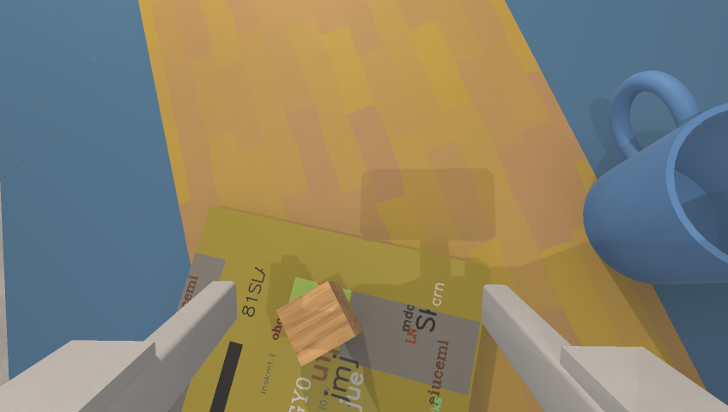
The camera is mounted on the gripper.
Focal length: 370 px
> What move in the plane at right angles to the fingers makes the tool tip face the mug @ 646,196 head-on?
12.9 centimeters right, 3.8 centimeters up
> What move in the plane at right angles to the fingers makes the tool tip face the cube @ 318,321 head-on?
2.1 centimeters left, 2.8 centimeters down
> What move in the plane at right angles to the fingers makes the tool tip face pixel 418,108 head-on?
4.0 centimeters right, 8.8 centimeters up
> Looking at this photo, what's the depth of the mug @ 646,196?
around 16.7 centimeters
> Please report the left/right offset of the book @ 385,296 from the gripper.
1.4 centimeters right
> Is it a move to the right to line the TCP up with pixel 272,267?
nope
